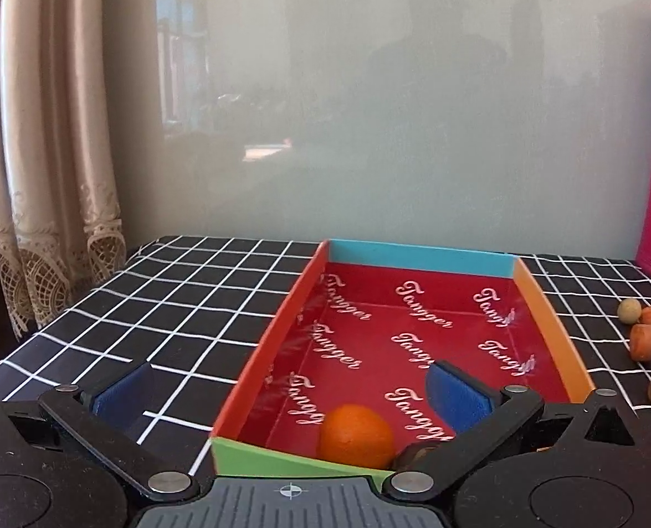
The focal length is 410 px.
Operator: Give me the range from the camera to the point at x=374, y=310. Answer in cm. Roughly is fine. Just the number.
Robot: 36
Operator: Tell me the distance from the viewpoint to the point at x=90, y=176. Answer in cm. Roughly is fine. Just the number.
Robot: 52
Operator: depth check: the point at x=75, y=479 vs the point at x=144, y=5, which is farther
Robot: point at x=144, y=5
Operator: What is the distance between the camera and the point at x=442, y=311? Answer in cm. Roughly is fine. Just the number.
Robot: 36
Operator: Now find how far the point at x=75, y=479 is from the point at x=144, y=5. Answer in cm. Roughly is fine. Just the number.
Robot: 66
Operator: Estimate the camera's range to the point at x=315, y=97. Answer in cm. Roughly is fine. Just the number.
Robot: 52
Operator: Checking: how far is the point at x=64, y=176 from my camera right now? Answer in cm. Roughly is fine. Just the number.
Robot: 51
